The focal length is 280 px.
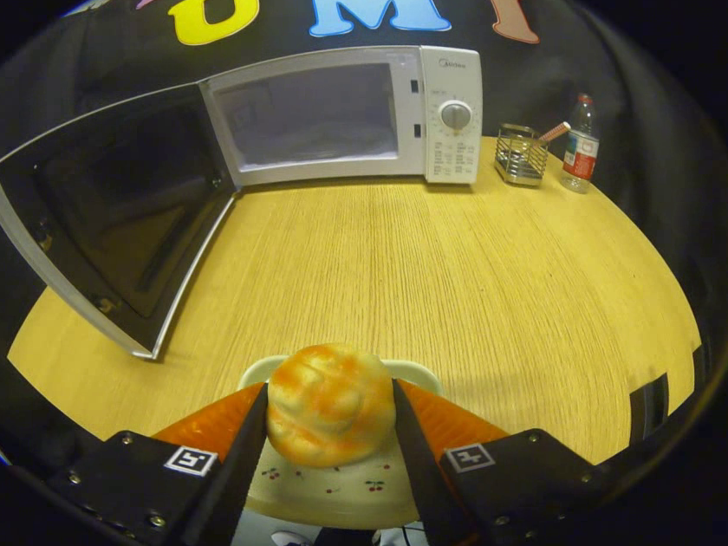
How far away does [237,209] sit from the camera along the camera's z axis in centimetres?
42.9

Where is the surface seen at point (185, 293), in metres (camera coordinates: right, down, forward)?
(-0.211, 0.028, 0.289)

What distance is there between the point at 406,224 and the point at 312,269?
0.133 m

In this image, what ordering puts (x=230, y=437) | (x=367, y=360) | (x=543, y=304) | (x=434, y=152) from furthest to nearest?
1. (x=434, y=152)
2. (x=543, y=304)
3. (x=367, y=360)
4. (x=230, y=437)

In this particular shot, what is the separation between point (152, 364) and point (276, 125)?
0.400 metres

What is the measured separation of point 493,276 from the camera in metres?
0.268

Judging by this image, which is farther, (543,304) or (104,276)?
(543,304)

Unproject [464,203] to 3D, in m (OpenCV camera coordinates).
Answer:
(0.145, -0.112, 0.374)

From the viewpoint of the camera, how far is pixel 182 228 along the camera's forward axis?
11.24 inches

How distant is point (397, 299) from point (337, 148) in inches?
11.40

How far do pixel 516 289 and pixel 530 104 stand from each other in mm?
641

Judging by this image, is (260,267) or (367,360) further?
(260,267)

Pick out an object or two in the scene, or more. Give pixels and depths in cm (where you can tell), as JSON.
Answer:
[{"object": "white microwave", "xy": [453, 117], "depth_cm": 29.4}, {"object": "plastic bottle", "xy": [581, 144]}, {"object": "wire basket", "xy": [521, 155]}, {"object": "round orange-and-cream bun", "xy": [330, 402], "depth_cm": 11.0}, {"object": "pale plate", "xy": [334, 485], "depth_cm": 13.5}, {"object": "wooden table", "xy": [463, 282], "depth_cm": 26.7}]

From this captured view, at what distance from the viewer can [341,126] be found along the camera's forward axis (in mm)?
364

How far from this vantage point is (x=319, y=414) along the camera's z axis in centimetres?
10.7

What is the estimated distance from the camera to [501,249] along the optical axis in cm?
29.7

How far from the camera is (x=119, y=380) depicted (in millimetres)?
196

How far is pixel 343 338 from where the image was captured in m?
0.231
